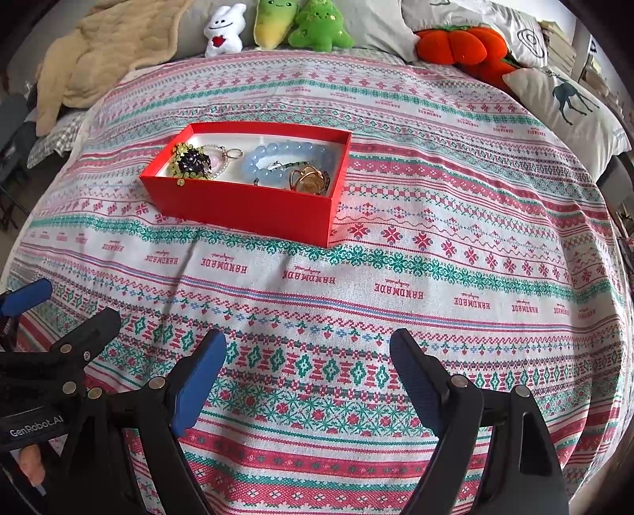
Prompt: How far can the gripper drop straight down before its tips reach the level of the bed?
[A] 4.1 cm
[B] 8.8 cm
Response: A

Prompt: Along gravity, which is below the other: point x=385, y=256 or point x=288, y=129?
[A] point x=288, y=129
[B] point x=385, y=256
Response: B

